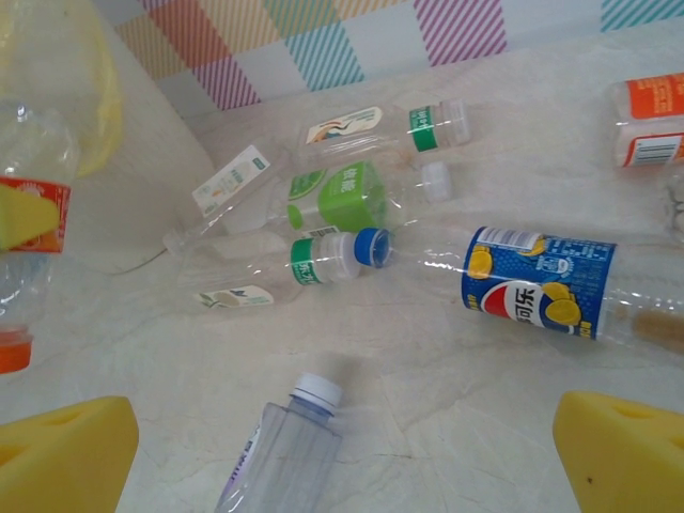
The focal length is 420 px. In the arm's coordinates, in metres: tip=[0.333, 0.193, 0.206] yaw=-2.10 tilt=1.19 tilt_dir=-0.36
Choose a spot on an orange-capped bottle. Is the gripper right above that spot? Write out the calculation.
Orange-capped bottle: at (24, 286)
Going straight down, the gripper lands: below the image
Error right in the image ≈ -0.198 m
Error up in the image ≈ 0.103 m
Image right, in the arm's axes = (cos(yaw), sin(yaw)) = (cos(-2.10), sin(-2.10)) = (-0.505, -0.863)
Image up, in the arm's axes = (-sin(yaw), cos(yaw)) = (0.863, -0.505)
Move = error right × image right + error up × image up = -0.198 × (-0.505, -0.863) + 0.103 × (0.863, -0.505) = (0.189, 0.119) m
Goal = tip + move = (0.333, 0.193) + (0.189, 0.119) = (0.522, 0.312) m
Length of the move = √(0.189² + 0.119²) = 0.223 m
Lined up (within 0.02 m)? 0.223 ≥ 0.02, so no
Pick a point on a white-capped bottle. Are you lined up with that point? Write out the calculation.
White-capped bottle: at (283, 450)
Going straight down, the gripper lands: below the image
Error right in the image ≈ -0.102 m
Error up in the image ≈ 0.039 m
Image right, in the arm's axes = (cos(yaw), sin(yaw)) = (cos(-2.10), sin(-2.10)) = (-0.505, -0.863)
Image up, in the arm's axes = (-sin(yaw), cos(yaw)) = (0.863, -0.505)
Move = error right × image right + error up × image up = -0.102 × (-0.505, -0.863) + 0.039 × (0.863, -0.505) = (0.085, 0.068) m
Goal = tip + move = (0.333, 0.193) + (0.085, 0.068) = (0.418, 0.261) m
Length of the move = √(0.085² + 0.068²) = 0.109 m
Lined up (within 0.02 m)? 0.109 ≥ 0.02, so no
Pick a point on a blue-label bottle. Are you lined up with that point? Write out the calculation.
Blue-label bottle: at (540, 282)
Going straight down, the gripper lands: below the image
Error right in the image ≈ 0.064 m
Error up in the image ≈ 0.107 m
Image right, in the arm's axes = (cos(yaw), sin(yaw)) = (cos(-2.10), sin(-2.10)) = (-0.505, -0.863)
Image up, in the arm's axes = (-sin(yaw), cos(yaw)) = (0.863, -0.505)
Move = error right × image right + error up × image up = 0.064 × (-0.505, -0.863) + 0.107 × (0.863, -0.505) = (0.060, -0.109) m
Goal = tip + move = (0.333, 0.193) + (0.060, -0.109) = (0.393, 0.084) m
Length of the move = √(0.060² + (-0.109)²) = 0.124 m
Lined up (within 0.02 m)? 0.124 ≥ 0.02, so no
